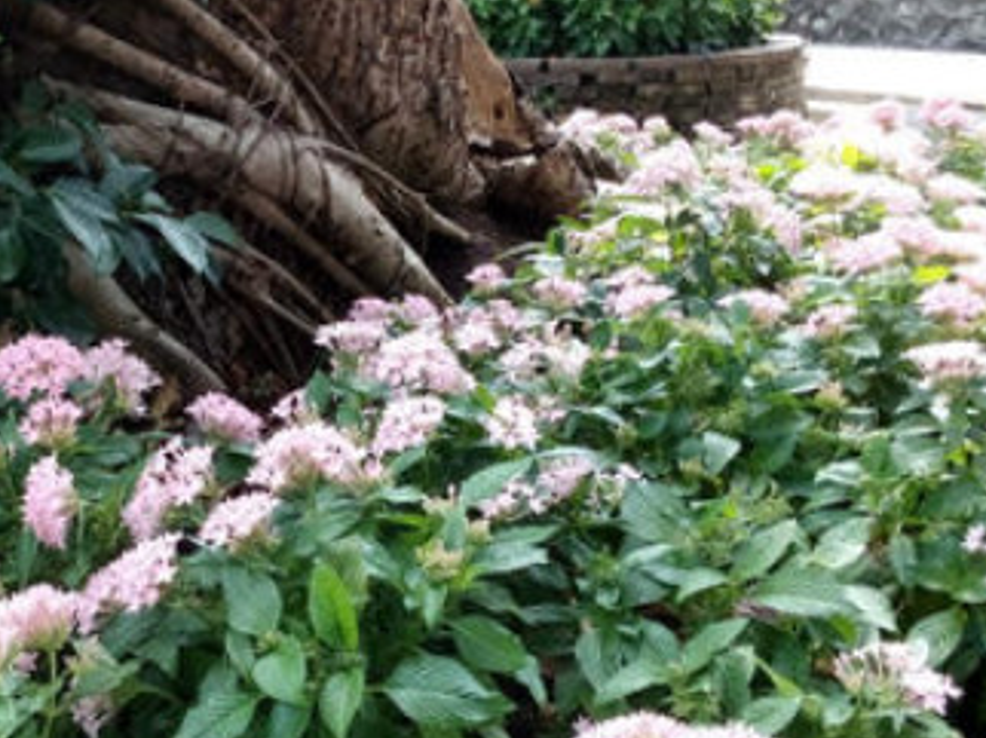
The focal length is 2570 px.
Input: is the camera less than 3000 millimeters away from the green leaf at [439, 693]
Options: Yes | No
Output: Yes
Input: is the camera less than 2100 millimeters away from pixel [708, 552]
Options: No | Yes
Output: Yes
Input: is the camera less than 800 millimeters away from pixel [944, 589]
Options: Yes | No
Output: No
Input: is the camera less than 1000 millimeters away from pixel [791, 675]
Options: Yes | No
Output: No
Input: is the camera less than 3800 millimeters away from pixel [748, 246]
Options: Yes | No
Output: Yes
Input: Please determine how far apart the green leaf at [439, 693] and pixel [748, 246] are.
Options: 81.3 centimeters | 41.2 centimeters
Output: 81.3 centimeters
